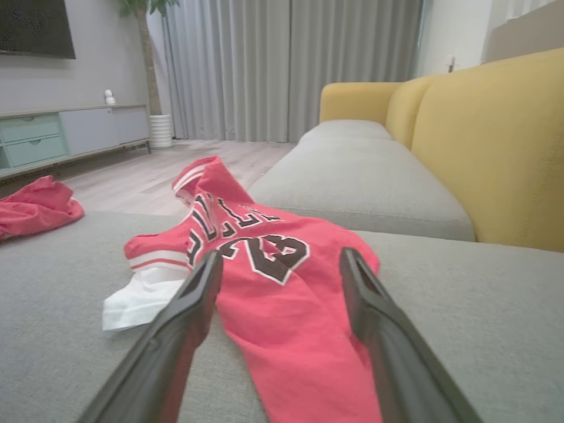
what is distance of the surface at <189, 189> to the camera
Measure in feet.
About 1.2 ft.

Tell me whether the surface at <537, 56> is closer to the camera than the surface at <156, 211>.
Yes.

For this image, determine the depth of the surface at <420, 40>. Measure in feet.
About 10.2 ft.

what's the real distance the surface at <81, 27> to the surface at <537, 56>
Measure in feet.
About 10.8 ft.

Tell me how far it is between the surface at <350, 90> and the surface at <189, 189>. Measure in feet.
About 8.8 ft.

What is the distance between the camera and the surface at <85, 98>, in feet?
About 8.8 ft.

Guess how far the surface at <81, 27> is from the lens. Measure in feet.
About 8.5 ft.

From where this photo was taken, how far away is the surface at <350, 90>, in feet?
About 8.9 ft.

